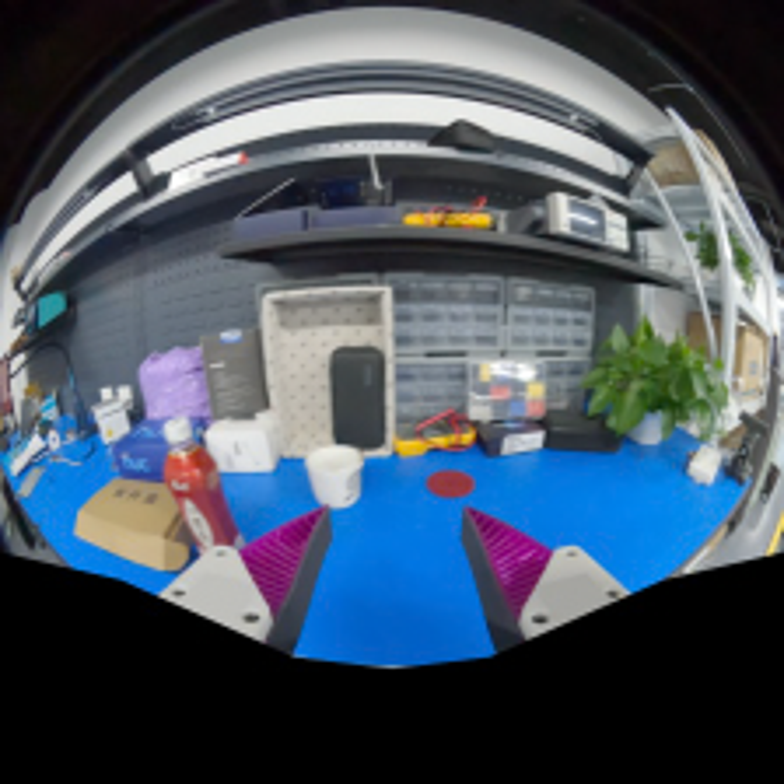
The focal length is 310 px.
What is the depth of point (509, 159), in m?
0.500
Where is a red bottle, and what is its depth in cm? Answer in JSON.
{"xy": [190, 484], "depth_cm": 25.8}
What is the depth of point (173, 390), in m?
0.591
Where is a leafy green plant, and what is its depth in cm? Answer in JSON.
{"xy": [649, 376], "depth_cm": 49.0}
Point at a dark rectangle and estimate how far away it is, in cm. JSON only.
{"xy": [358, 393], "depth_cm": 61.1}
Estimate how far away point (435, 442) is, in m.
0.646
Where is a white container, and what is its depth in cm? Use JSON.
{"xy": [243, 446], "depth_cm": 56.7}
